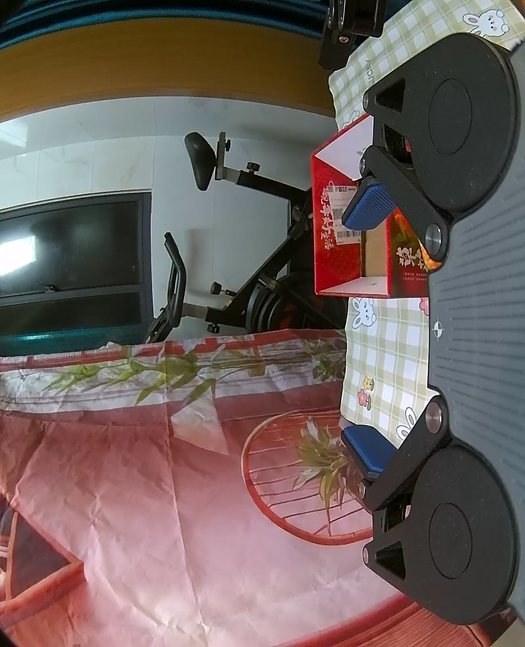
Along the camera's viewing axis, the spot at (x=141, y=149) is 44.7 inches out.
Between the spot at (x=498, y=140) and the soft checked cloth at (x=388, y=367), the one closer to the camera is the spot at (x=498, y=140).
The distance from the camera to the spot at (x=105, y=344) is 62.1 inches.
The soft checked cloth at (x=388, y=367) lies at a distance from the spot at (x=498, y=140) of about 23.7 inches.
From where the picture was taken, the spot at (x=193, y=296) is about 58.5 inches away.
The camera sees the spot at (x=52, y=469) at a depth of 18.7 inches.
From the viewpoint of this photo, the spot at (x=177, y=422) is 27.6 inches away.
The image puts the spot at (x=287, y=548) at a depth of 16.0 inches.
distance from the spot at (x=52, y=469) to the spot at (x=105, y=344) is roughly 48.4 inches
